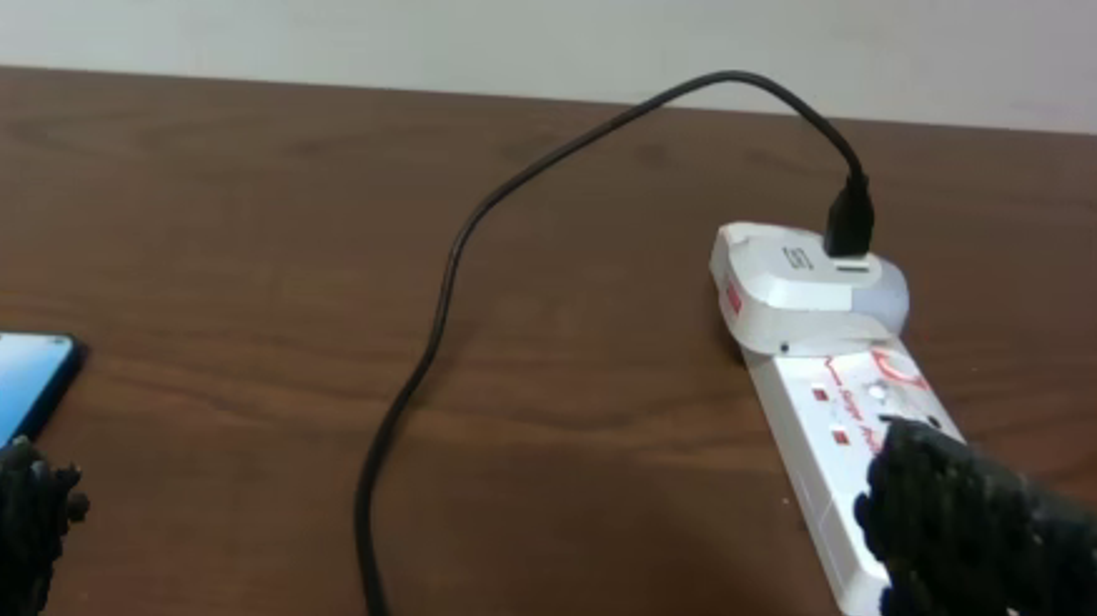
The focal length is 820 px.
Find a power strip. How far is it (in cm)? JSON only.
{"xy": [807, 304], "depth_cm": 31.6}
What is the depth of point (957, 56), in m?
0.582
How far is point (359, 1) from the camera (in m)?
0.593
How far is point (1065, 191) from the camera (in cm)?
51.0
